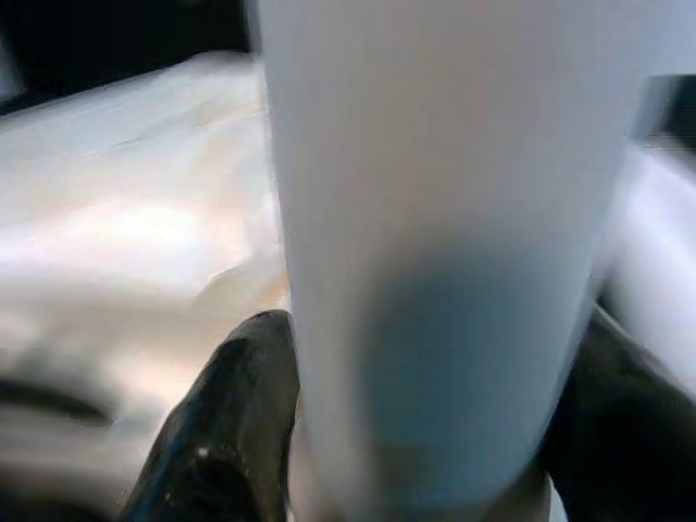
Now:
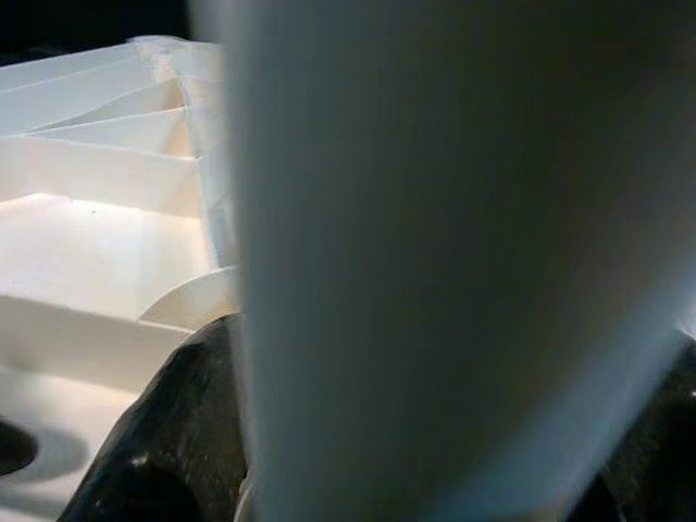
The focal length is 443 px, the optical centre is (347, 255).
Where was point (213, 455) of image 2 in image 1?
on the gripper
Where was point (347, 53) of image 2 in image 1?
out of view
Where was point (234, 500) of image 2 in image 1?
on the gripper
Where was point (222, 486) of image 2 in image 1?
on the gripper
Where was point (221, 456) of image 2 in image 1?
on the gripper
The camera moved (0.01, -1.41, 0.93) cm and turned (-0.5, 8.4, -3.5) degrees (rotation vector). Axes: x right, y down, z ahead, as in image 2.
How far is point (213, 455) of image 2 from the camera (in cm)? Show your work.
Match in image 1: it moves with the camera, so can't triangulate
Estimated depth ≈ 6.3 cm
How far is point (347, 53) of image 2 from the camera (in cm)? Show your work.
Match in image 1: out of view, so can't triangulate
Estimated depth ≈ 4.8 cm
